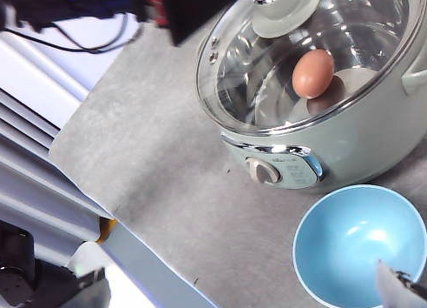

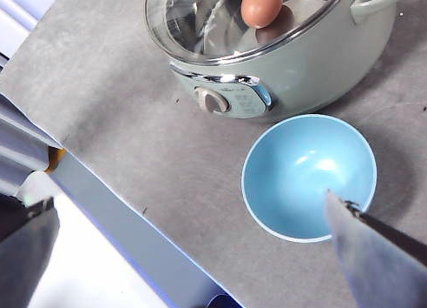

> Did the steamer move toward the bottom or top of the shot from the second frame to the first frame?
bottom
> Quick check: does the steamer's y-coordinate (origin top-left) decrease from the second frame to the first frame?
no
